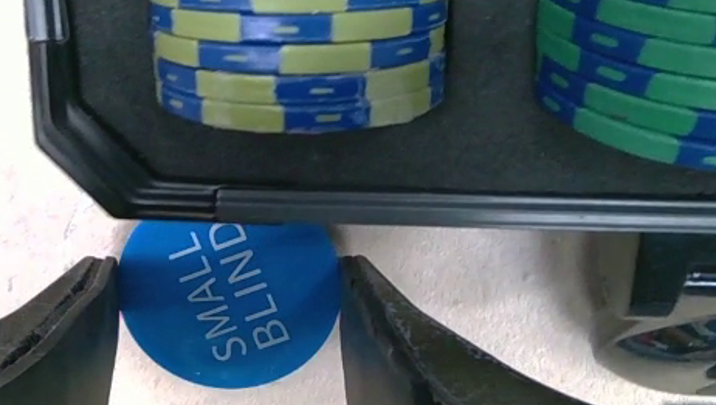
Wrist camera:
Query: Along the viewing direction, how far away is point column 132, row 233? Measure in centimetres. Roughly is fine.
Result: 14 centimeters
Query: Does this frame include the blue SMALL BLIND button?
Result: yes
